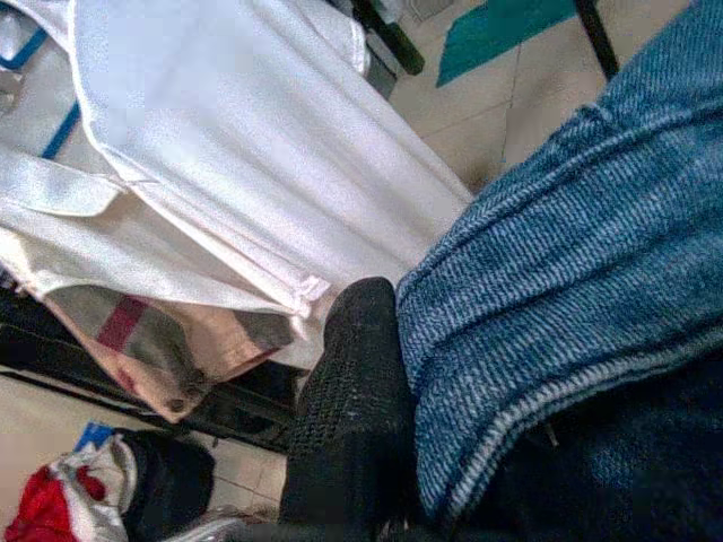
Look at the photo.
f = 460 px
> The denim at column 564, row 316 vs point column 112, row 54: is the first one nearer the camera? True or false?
True.
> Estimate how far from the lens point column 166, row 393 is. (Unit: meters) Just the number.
0.331
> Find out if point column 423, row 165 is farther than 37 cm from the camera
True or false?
True.
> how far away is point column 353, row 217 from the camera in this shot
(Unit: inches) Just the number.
18.8
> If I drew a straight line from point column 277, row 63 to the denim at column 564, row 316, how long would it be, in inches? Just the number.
19.5
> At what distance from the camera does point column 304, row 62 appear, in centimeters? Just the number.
51.5
